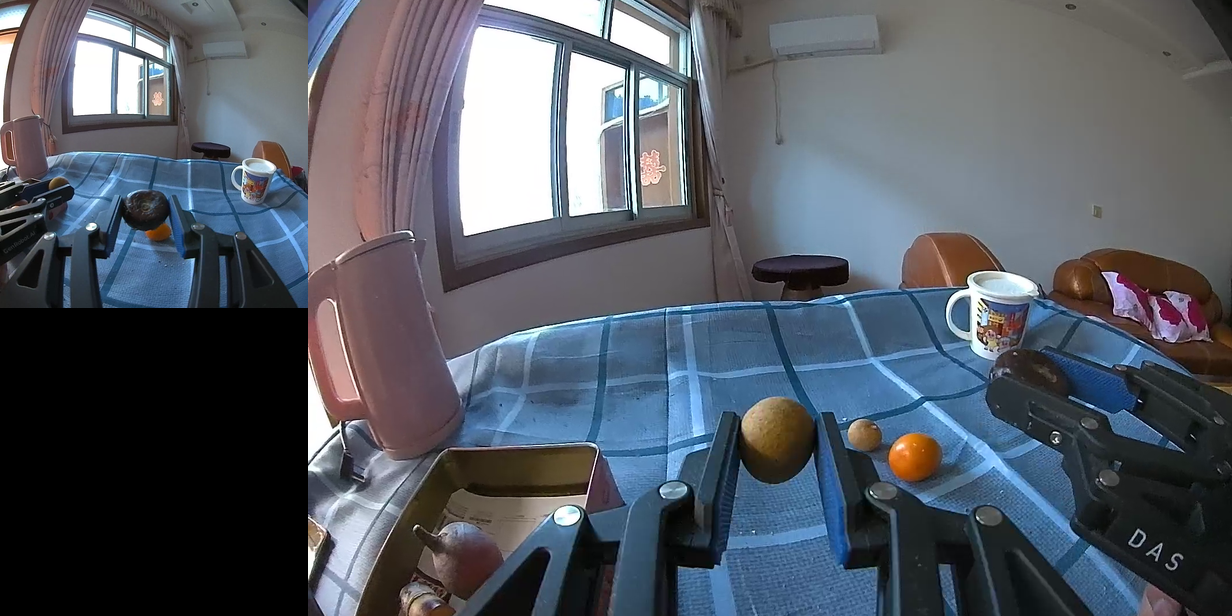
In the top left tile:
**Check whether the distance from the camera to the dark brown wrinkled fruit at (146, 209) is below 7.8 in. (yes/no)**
yes

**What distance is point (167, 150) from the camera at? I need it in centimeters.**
238.6 cm or so.

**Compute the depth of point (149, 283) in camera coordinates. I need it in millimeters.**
About 123 mm.

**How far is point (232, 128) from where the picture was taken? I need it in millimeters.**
That's 2161 mm.

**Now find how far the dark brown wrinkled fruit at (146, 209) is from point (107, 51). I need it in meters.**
1.835 m

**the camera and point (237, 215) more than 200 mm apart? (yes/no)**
yes

